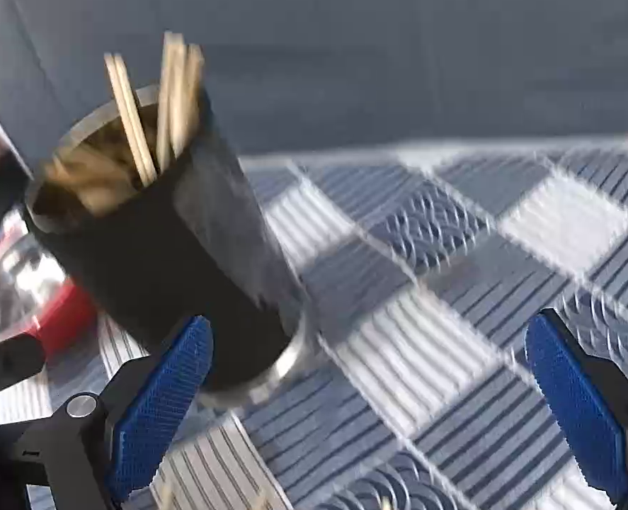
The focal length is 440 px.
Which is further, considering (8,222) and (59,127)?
(8,222)

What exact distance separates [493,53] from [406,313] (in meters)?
0.19

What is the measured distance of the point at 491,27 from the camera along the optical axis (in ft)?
0.82

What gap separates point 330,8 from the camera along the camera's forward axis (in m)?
0.27

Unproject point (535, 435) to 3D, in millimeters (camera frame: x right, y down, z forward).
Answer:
(113, 100, 195)

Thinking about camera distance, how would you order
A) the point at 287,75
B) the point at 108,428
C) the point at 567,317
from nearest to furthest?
1. the point at 108,428
2. the point at 567,317
3. the point at 287,75

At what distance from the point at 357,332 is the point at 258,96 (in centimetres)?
21.4

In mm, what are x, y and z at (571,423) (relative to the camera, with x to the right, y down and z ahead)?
(54, 39, 78)

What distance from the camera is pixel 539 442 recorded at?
7.54 inches

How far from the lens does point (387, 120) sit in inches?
13.46

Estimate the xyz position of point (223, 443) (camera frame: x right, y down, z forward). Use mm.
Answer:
(-57, 116, 246)

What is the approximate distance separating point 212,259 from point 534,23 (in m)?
0.26

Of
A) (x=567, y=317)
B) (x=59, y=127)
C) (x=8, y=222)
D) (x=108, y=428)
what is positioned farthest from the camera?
(x=8, y=222)

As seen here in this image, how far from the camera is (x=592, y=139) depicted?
297mm

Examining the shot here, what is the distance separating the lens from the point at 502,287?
25.8 cm

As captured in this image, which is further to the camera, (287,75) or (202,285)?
(287,75)

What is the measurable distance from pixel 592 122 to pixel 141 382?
0.35 meters

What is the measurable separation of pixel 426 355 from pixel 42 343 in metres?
0.28

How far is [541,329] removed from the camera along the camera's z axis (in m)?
0.10

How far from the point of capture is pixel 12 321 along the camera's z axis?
13.58 inches

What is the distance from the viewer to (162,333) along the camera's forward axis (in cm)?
20.5

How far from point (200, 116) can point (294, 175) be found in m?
0.22

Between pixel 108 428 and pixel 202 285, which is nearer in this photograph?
pixel 108 428
